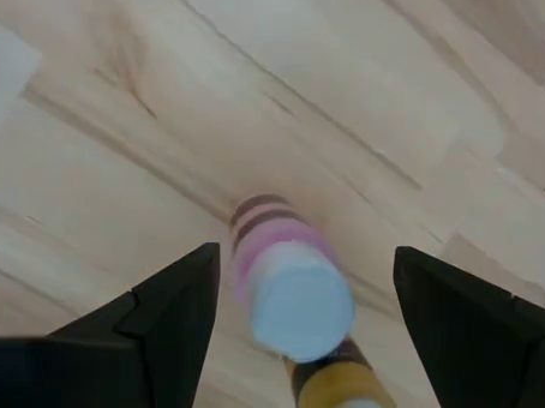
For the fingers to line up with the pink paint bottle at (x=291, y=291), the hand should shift 5 millimeters left.
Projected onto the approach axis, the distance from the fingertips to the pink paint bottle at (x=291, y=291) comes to 7 millimeters.
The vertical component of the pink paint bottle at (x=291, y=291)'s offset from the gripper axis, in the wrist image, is 15 millimeters down.
